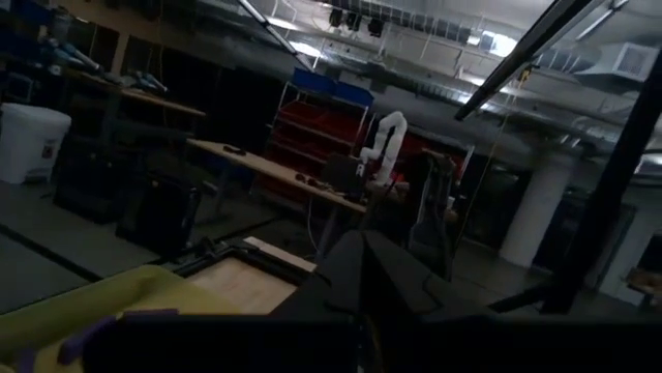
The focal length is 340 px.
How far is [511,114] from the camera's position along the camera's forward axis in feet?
14.628

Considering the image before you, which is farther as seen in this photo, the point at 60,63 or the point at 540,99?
the point at 540,99

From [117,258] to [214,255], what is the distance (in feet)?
5.954

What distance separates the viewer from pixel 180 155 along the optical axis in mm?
3870

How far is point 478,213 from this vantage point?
4679 mm

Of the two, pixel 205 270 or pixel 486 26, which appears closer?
pixel 205 270

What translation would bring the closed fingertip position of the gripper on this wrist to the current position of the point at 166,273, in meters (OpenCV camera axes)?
(-0.290, 0.120, 0.447)

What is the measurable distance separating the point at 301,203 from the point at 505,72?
2.474 m

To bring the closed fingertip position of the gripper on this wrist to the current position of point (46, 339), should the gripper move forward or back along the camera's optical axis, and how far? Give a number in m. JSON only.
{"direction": "forward", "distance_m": 0.302}

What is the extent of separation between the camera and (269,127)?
4.004 m

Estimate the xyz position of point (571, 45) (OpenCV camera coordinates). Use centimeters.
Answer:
(220.4, -133.7, 306.7)

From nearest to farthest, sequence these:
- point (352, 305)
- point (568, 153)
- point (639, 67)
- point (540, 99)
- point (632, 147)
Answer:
point (352, 305), point (632, 147), point (639, 67), point (540, 99), point (568, 153)

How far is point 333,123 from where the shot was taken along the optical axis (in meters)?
3.898

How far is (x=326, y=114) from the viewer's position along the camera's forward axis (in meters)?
3.960

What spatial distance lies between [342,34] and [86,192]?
10.309ft

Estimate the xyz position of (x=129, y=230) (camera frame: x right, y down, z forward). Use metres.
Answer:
(-1.488, 0.298, 2.429)

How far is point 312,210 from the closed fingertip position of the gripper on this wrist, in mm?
3243

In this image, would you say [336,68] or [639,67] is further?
[336,68]

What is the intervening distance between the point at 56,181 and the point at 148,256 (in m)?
1.312

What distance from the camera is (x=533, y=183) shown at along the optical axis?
451.2 cm

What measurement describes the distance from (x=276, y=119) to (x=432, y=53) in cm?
198.9

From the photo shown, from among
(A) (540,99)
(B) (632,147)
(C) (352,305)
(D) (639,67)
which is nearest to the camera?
(C) (352,305)

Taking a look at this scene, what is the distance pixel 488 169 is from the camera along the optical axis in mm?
4602

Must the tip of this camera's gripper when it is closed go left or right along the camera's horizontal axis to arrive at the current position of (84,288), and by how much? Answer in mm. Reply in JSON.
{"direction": "left", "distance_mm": 346}

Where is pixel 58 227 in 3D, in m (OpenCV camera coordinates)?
(-1.906, 0.262, 2.295)

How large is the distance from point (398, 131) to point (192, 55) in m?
3.144

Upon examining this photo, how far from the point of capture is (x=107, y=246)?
2275mm
